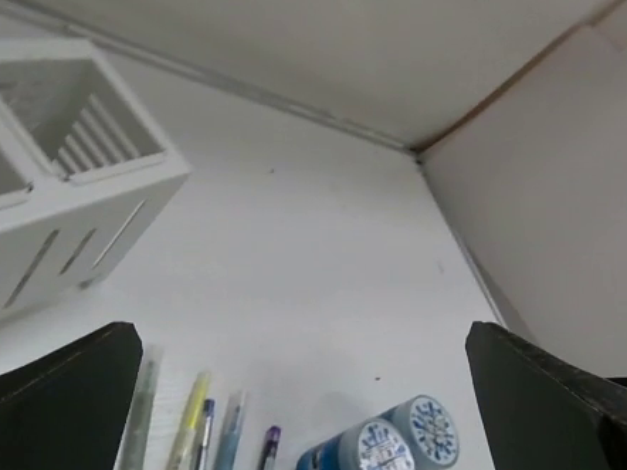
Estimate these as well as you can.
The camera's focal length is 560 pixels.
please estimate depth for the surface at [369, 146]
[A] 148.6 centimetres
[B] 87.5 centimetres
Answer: [B] 87.5 centimetres
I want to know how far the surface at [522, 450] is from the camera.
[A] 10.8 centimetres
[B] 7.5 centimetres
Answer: [A] 10.8 centimetres
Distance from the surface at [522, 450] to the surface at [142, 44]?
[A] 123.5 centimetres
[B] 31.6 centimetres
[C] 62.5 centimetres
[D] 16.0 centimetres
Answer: [C] 62.5 centimetres
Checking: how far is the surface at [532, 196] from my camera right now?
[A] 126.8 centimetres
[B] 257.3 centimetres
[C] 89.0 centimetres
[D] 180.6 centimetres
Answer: [C] 89.0 centimetres
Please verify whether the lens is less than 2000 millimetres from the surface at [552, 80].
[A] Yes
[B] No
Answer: [A] Yes
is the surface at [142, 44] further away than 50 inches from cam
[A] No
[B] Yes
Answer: [A] No
